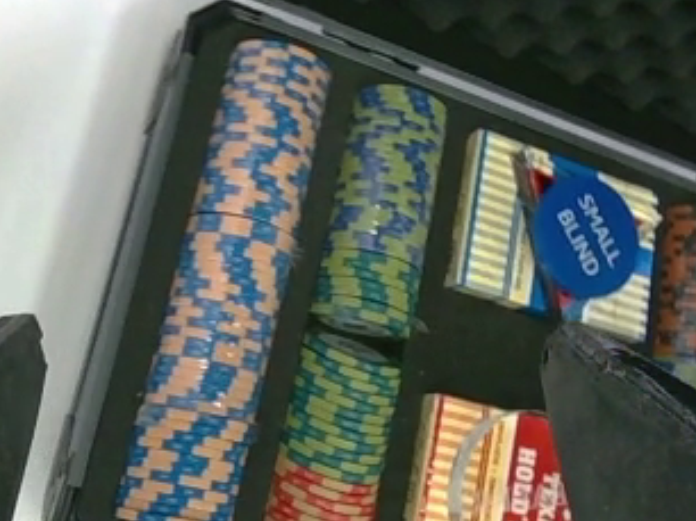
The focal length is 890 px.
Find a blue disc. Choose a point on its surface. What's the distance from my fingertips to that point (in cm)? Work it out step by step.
Where the fingertips would meet: pixel (288, 345), depth ≈ 14.9 cm
Blue disc: pixel (585, 235), depth ≈ 34.5 cm
Forward = object depth − fingertip depth = 34.5 − 14.9 = 19.6 cm
Right of the fingertips ≈ 11.7 cm
Down from the fingertips ≈ -1.7 cm
Distance = √(forward² + right² + down²) = √(19.6² + 11.7² + (-1.7)²) = 22.9 cm
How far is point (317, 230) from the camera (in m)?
0.330
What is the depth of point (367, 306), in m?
0.314
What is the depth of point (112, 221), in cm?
35.7
